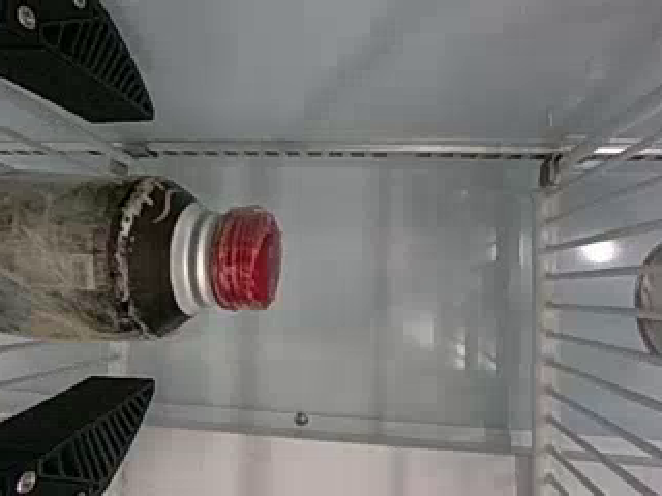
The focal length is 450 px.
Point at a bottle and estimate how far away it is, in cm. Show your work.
Location: (87, 257)
Edges: (112, 178), (112, 337)
Apparent span = 337 − 178 = 159 px
Real span ≈ 5.7 cm
Depth = focal length × real span / apparent span = 450 × 5.7 / 159 = 16.1 cm
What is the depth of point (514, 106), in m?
0.217
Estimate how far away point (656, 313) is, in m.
0.163
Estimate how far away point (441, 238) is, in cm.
31.1
